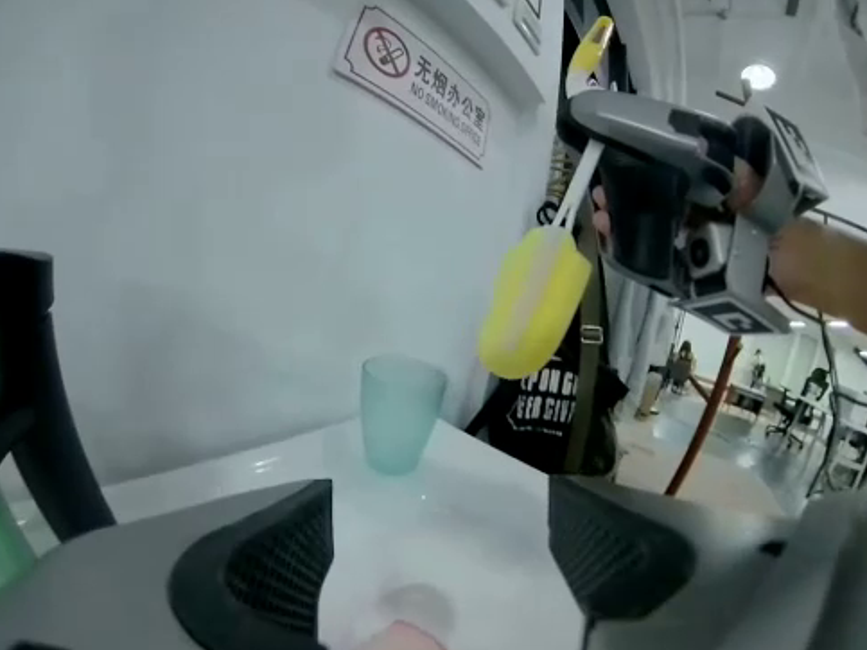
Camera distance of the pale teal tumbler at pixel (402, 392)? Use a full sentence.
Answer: From the viewpoint of this photo, the pale teal tumbler at pixel (402, 392) is 20.8 cm away.
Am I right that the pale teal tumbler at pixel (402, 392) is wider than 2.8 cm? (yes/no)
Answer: Yes.
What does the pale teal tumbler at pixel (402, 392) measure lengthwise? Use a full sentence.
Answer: Measured along its longest side, the pale teal tumbler at pixel (402, 392) is about 11.1 cm.
